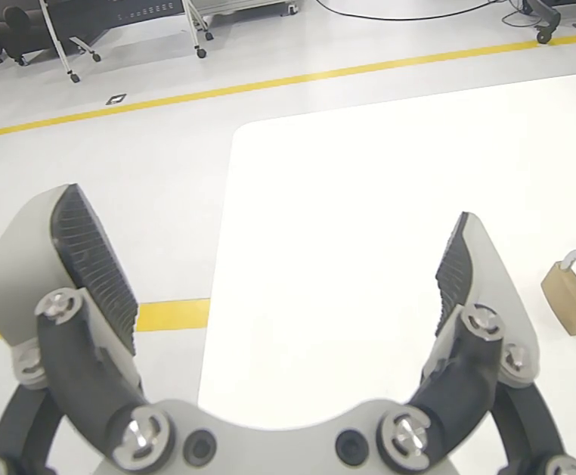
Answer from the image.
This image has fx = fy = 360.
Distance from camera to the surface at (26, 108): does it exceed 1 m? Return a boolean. true
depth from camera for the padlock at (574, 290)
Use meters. about 0.257 m
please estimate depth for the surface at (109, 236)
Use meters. about 1.466 m
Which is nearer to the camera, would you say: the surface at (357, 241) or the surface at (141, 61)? the surface at (357, 241)
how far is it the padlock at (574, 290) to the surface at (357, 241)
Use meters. about 0.172 m
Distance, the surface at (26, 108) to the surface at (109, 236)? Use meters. about 1.802 m
